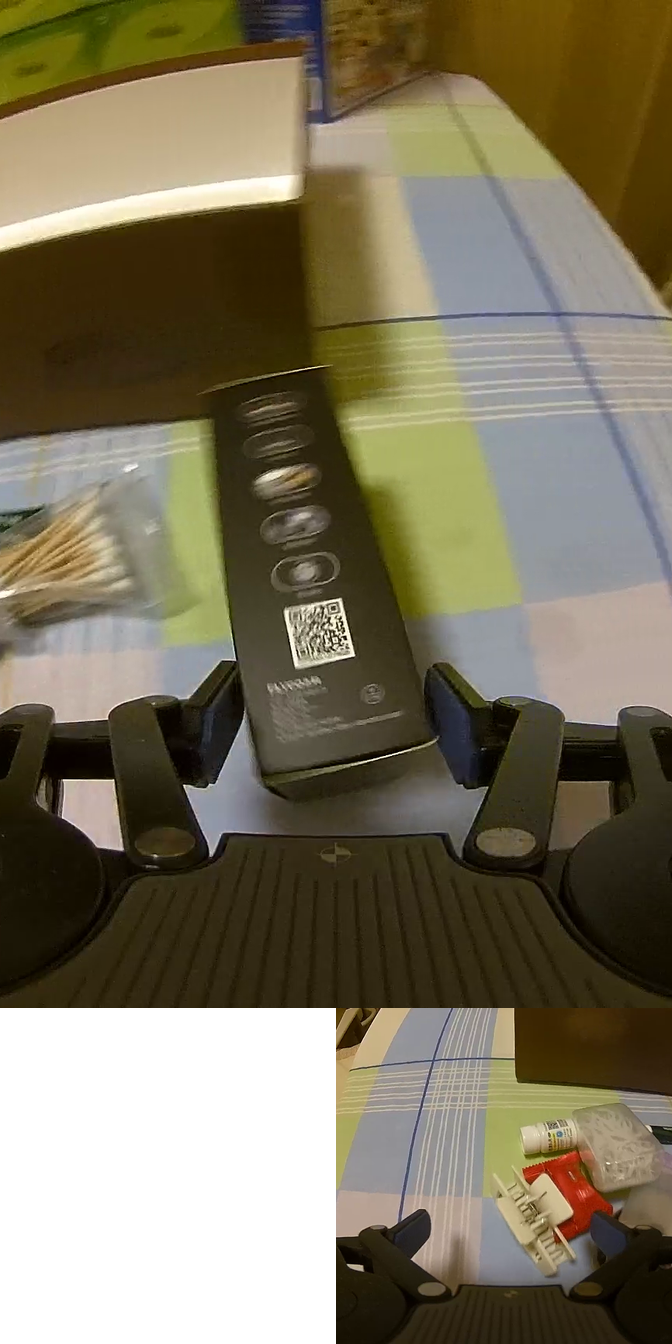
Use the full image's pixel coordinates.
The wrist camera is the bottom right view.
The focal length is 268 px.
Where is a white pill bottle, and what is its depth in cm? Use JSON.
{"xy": [547, 1136], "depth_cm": 22.3}
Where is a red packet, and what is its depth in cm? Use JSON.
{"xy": [569, 1185], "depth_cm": 19.6}
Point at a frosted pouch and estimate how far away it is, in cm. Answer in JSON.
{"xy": [655, 1210], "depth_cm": 17.1}
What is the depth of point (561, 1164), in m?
0.221
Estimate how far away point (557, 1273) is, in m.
0.189
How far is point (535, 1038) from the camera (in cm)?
23.4
